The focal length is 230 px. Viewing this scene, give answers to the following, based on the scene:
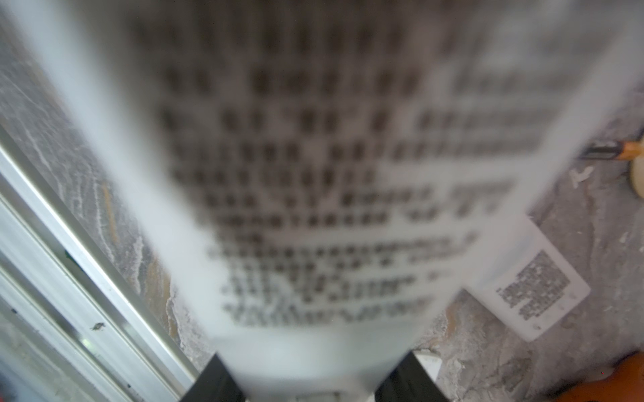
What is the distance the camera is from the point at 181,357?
14.9cm

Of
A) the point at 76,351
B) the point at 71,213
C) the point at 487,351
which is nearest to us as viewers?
the point at 71,213

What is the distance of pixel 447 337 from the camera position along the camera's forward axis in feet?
0.518

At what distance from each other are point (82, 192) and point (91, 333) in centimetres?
8.8

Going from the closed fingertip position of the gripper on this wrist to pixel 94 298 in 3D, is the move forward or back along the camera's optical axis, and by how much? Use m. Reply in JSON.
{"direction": "forward", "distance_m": 0.039}

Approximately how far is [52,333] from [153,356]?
0.059m

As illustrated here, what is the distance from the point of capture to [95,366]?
14.7 cm

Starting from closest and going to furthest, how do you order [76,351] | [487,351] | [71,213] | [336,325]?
[336,325] → [71,213] → [76,351] → [487,351]

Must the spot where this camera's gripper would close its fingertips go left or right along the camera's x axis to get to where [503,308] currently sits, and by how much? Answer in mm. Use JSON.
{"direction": "right", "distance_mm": 114}

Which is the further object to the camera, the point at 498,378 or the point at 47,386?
the point at 498,378

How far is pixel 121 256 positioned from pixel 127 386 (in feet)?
0.316

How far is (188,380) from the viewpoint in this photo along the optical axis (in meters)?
0.155

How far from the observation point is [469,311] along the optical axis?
0.500 feet

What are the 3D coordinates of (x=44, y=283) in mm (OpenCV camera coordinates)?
(-149, 46, 127)

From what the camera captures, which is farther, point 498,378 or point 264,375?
point 498,378

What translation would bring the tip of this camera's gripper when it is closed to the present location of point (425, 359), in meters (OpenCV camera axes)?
(0.084, 0.056, 0.063)

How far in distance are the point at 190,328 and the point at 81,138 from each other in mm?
115

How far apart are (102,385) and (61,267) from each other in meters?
0.085

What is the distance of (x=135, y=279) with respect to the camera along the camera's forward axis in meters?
0.130

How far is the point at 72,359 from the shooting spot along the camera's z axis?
143 mm

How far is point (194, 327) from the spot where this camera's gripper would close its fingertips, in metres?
0.089

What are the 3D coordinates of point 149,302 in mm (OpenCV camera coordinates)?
(-95, 59, 135)

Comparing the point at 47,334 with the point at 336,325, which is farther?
the point at 47,334

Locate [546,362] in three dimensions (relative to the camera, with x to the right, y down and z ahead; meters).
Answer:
(0.184, 0.119, 0.172)

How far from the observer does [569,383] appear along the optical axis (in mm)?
180

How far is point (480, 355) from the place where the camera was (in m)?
0.165

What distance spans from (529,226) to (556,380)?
6.31 inches
